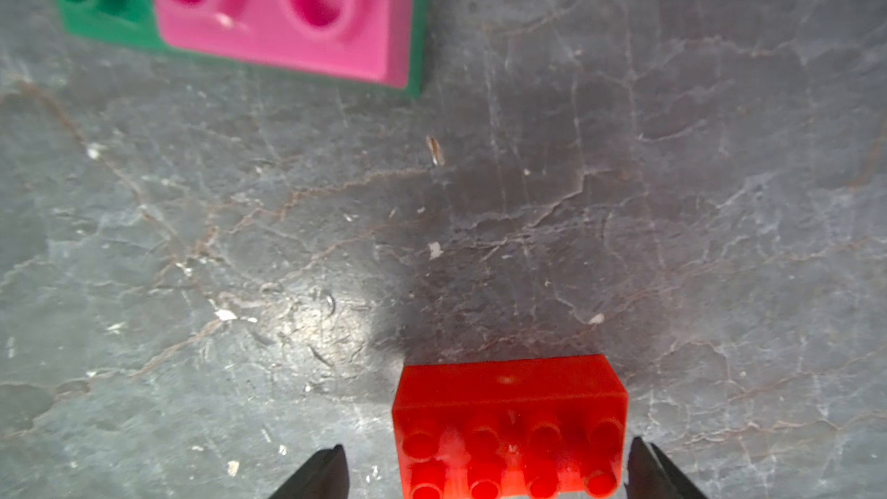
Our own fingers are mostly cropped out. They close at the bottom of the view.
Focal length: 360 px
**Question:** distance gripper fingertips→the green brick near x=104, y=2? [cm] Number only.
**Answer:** 12.3

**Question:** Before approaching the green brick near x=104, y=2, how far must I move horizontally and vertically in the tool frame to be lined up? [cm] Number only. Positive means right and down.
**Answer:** -7.1, -10.0

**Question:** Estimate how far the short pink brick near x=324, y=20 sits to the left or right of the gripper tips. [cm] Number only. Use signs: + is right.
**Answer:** -2.6

